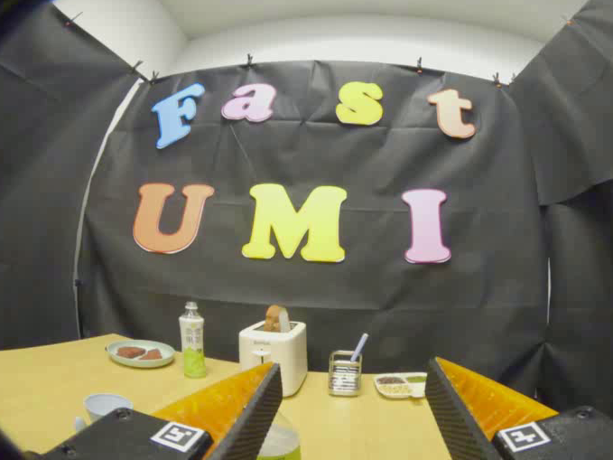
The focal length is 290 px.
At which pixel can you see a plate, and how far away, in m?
(140, 355), 0.625 m

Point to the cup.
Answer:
(104, 406)

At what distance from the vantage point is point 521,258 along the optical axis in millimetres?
713

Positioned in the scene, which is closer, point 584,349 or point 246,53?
point 584,349

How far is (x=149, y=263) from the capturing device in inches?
35.78

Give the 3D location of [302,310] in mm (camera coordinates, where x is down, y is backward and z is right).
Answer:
(267, -824, -16)

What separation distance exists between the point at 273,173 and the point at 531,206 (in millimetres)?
870

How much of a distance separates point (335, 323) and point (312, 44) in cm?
136.4

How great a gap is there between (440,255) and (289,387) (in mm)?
602

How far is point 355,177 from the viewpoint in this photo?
0.920m

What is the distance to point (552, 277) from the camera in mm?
640

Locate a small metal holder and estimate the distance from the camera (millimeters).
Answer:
(343, 372), 578 millimeters

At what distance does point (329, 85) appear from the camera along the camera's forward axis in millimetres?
1016

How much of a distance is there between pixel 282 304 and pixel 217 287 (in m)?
0.217

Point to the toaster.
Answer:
(273, 352)

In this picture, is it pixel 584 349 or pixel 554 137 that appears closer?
pixel 584 349

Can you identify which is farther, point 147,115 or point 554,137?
point 147,115

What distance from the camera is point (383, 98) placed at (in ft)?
3.200

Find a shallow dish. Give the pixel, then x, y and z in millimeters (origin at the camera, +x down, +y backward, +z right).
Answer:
(401,383), at (398, -545, 201)

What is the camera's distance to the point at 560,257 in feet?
2.030

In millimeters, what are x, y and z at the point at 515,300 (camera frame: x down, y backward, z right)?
(239, -685, 623)

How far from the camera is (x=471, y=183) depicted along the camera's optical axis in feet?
2.733
